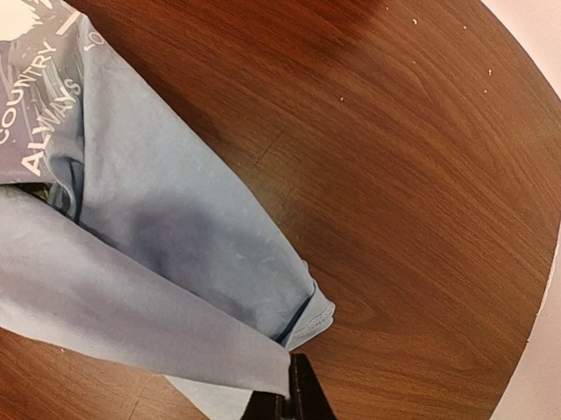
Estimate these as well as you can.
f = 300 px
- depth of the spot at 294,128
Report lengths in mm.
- 192 millimeters
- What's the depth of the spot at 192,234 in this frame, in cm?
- 16.0 centimeters
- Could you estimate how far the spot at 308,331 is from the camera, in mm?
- 180 millimeters
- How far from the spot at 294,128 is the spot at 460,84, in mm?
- 186 millimeters
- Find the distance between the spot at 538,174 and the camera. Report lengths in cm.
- 27.1 centimeters
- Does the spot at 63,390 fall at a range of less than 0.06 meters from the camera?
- No
